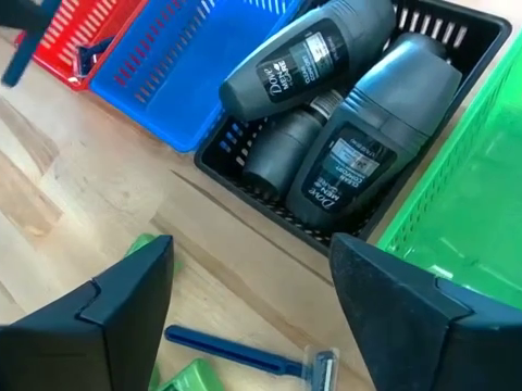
Would the test x < width / 2 evaluate to true for the green basket at pixel (x=482, y=228)?
No.
To slide the black basket at pixel (x=472, y=32) away from the centre of the photo, which side of it should you push on, left or right?
Left.
